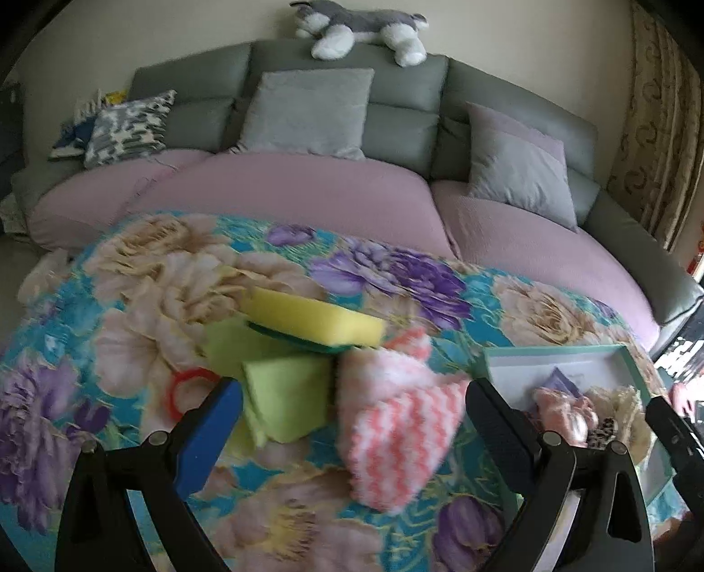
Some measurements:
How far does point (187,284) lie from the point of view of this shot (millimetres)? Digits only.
279
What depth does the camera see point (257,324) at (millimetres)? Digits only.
180
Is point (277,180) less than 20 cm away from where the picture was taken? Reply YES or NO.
NO
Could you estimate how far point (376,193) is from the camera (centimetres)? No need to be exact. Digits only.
57
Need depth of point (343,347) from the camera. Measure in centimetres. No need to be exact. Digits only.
19
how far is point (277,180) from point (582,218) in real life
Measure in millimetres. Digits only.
1148
